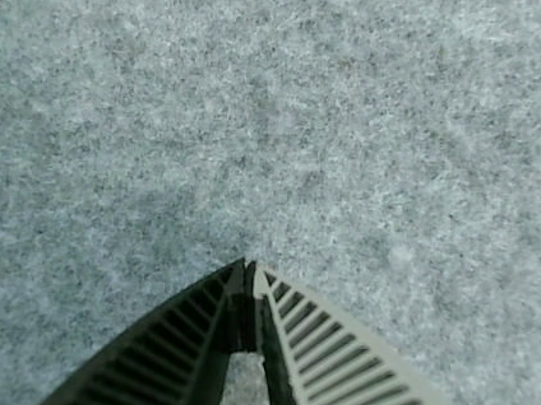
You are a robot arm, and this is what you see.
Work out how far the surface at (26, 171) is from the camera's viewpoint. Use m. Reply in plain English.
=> From where the picture was taken, the surface at (26, 171) is about 0.135 m away.
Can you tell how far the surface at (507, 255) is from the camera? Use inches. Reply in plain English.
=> In this image, the depth of the surface at (507, 255) is roughly 5.2 in.
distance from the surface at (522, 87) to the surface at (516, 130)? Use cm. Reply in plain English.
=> The distance of the surface at (522, 87) from the surface at (516, 130) is about 1.0 cm.
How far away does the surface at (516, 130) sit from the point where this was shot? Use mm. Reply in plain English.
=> Looking through the camera, the surface at (516, 130) is about 134 mm away.
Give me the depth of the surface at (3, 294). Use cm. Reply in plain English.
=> In this image, the depth of the surface at (3, 294) is roughly 13.4 cm.
